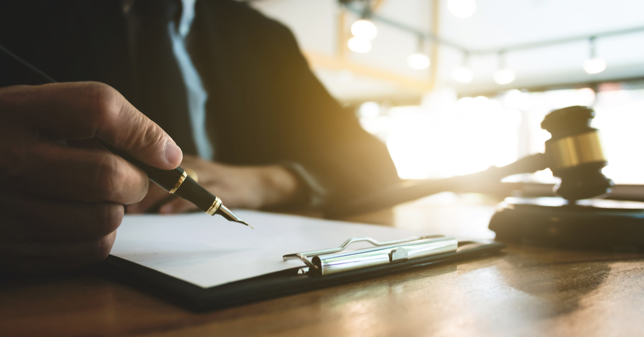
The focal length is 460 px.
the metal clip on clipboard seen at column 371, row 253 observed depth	0.256 m
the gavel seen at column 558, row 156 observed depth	0.405 m
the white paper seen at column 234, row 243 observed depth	0.307 m
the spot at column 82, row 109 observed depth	0.239 m
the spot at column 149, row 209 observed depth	0.499 m
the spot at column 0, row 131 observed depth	0.249 m
